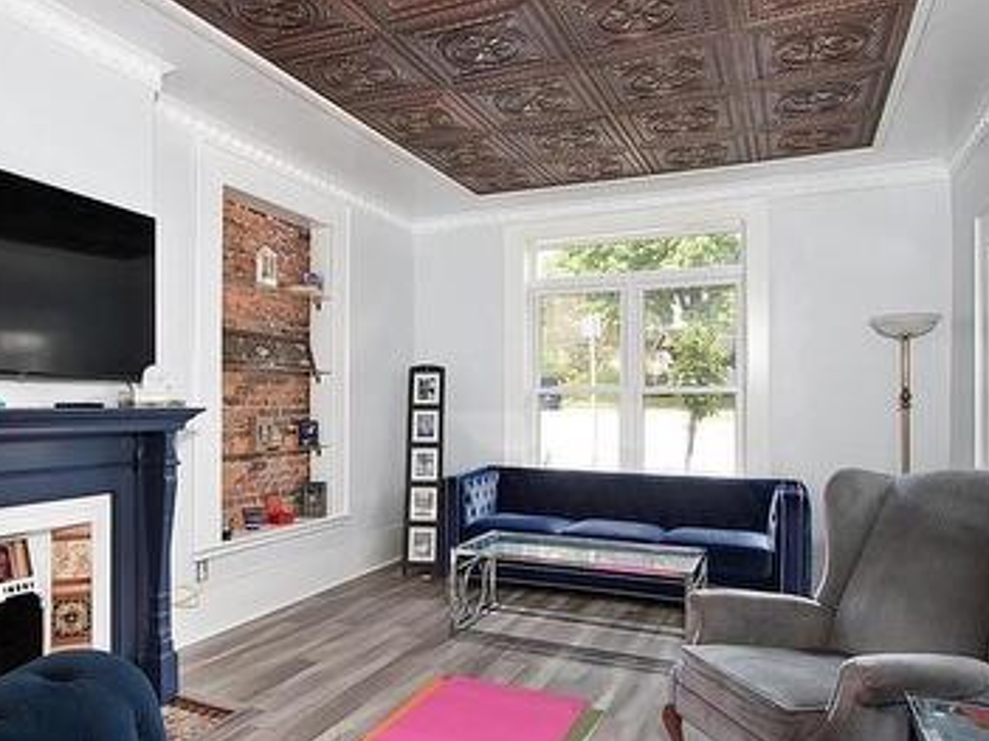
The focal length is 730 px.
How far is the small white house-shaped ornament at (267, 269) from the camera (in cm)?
452.5
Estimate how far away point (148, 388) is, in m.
3.058
